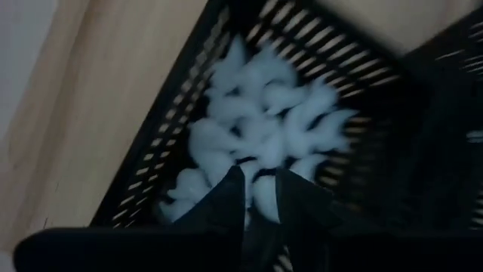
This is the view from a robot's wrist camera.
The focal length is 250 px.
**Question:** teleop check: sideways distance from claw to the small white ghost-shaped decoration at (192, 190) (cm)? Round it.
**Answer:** 4 cm to the left

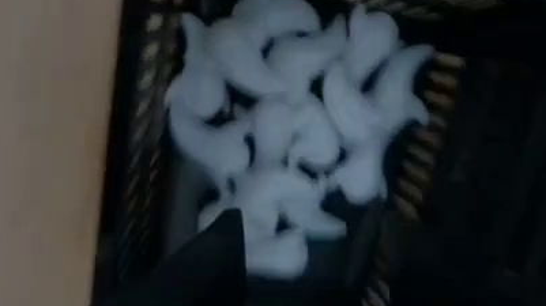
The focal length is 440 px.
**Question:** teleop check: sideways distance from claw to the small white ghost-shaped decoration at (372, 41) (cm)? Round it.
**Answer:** 2 cm to the right

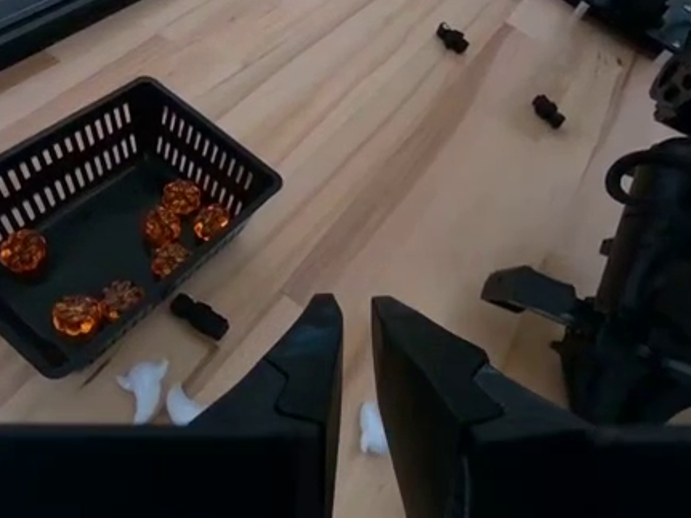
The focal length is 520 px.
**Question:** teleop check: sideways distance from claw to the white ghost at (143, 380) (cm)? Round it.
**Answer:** 10 cm to the left

